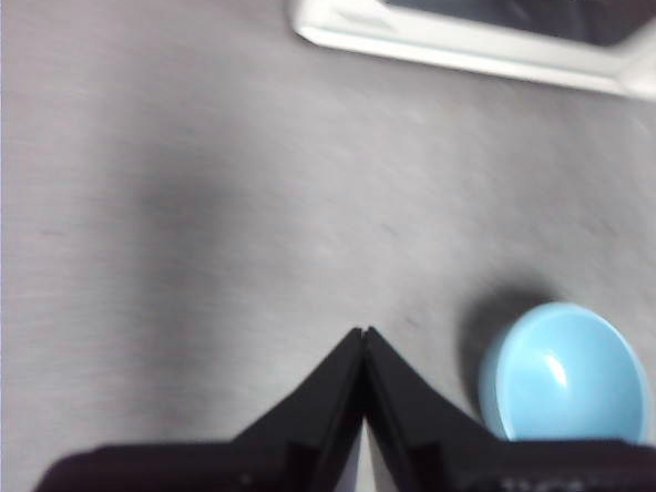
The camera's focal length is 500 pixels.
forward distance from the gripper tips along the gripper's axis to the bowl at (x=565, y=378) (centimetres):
22.3
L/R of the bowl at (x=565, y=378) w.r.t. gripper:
right
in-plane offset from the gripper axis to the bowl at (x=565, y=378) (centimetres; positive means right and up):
(15.5, -16.3)
